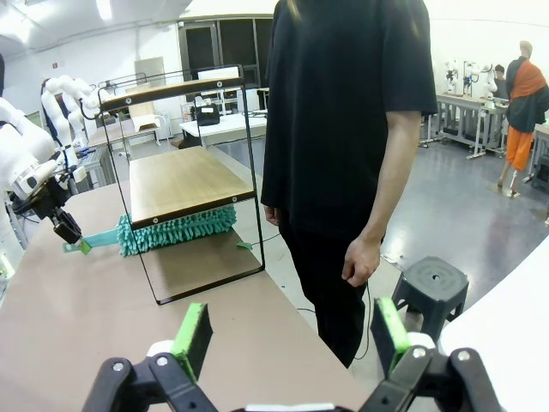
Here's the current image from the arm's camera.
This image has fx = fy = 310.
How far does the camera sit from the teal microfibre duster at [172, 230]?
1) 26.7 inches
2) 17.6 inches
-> 1)
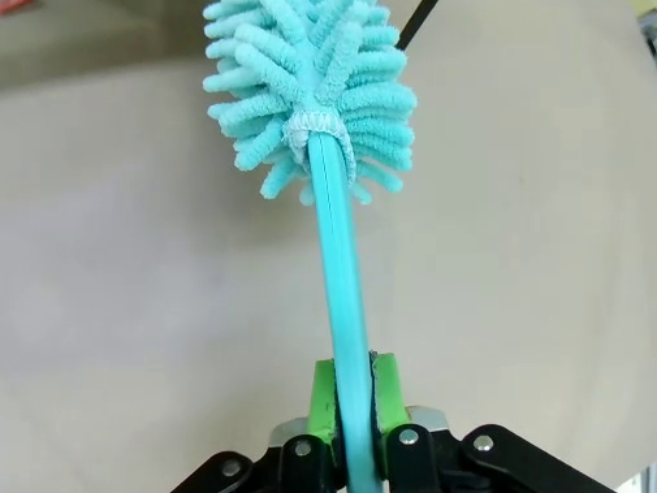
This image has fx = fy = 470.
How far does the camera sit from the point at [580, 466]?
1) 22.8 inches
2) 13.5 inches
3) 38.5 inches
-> 2)
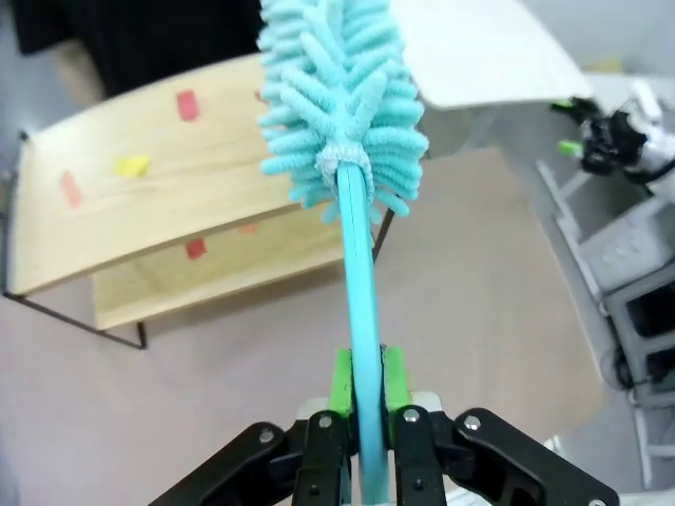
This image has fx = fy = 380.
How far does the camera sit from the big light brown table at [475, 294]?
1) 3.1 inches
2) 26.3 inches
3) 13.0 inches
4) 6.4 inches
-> 2)
